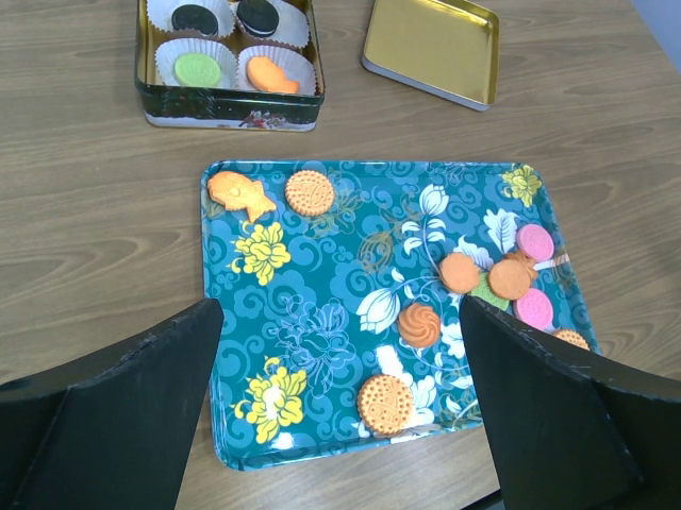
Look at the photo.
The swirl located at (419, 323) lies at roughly 382mm from the camera.
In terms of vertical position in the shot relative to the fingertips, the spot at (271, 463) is further down.
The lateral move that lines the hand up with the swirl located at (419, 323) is 72mm right.
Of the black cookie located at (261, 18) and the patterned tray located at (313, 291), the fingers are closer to the patterned tray.
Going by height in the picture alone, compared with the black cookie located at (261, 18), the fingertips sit lower.
